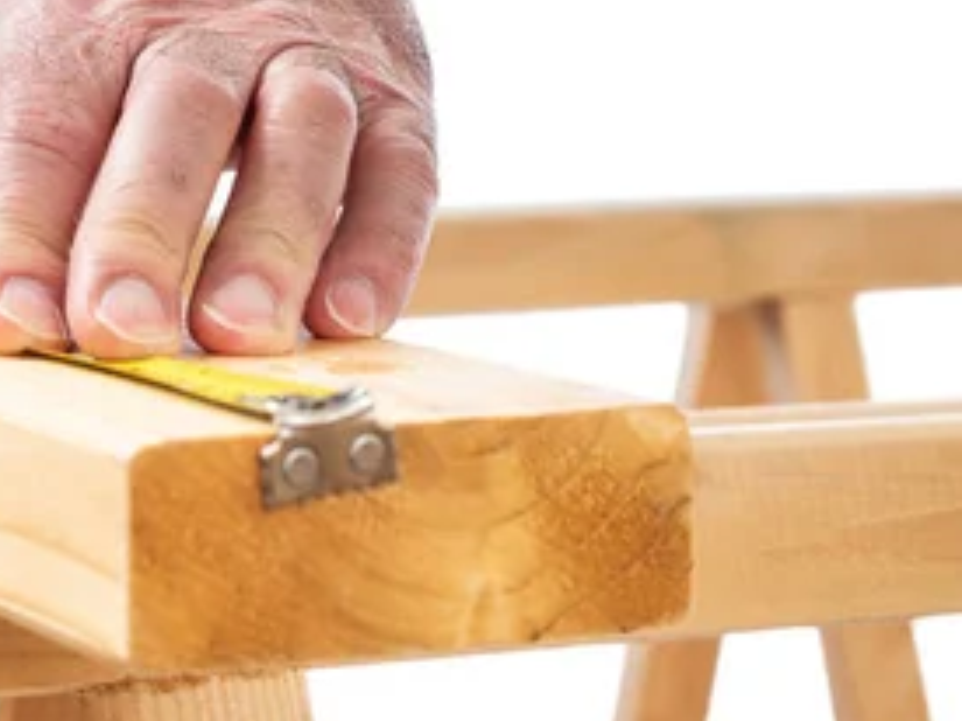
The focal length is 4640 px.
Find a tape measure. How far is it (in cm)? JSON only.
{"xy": [278, 400], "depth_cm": 75.5}
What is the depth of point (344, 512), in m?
0.74
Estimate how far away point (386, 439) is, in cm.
74.4
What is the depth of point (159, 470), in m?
0.73
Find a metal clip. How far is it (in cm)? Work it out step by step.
Location: (327, 449)
Edges: (264, 470), (390, 432)
Span in pixels = sqrt((390 - 264)**2 + (470 - 432)**2) = 132 px
Actual span ~ 2.1 cm
Distance = focal length * actual span / span in pixels = 4640 * 2.1 / 132 = 73.8 cm
